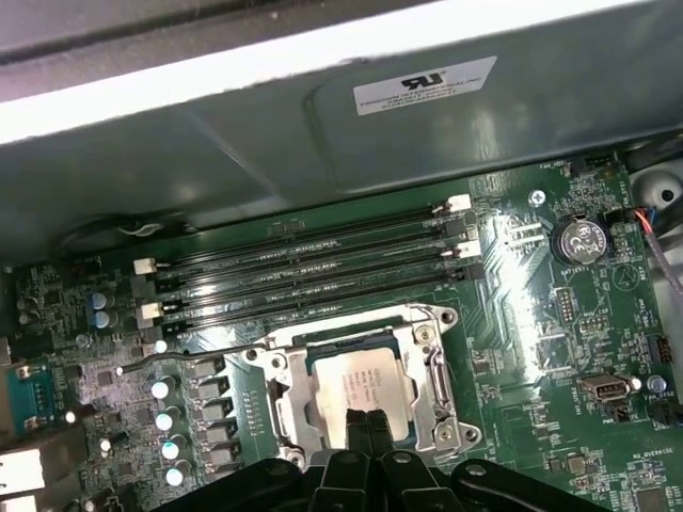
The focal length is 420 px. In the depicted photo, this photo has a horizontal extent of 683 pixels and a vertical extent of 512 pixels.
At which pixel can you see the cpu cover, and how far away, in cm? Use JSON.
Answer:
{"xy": [286, 398], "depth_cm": 18.6}

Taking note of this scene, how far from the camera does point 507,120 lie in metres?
0.13

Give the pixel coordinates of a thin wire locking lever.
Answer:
(203, 354)

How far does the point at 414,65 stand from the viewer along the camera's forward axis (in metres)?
0.08

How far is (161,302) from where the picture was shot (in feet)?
0.64

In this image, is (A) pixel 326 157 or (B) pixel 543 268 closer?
(A) pixel 326 157

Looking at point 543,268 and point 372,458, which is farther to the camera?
point 543,268

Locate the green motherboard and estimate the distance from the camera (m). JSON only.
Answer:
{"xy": [555, 353], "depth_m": 0.195}

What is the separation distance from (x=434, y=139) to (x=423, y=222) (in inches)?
2.54

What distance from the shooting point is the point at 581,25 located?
7.7 centimetres

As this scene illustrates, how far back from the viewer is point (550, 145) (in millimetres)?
179

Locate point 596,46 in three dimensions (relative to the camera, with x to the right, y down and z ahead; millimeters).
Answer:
(53, -45, 88)

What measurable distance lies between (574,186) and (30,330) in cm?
27.3

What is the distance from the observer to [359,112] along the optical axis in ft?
0.33

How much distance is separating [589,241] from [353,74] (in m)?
0.16

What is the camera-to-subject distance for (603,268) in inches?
7.69

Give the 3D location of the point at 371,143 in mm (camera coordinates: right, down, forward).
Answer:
(9, -36, 129)

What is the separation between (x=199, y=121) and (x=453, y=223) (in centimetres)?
12.3

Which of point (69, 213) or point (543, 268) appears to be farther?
point (543, 268)

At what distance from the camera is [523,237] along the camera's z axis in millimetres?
197
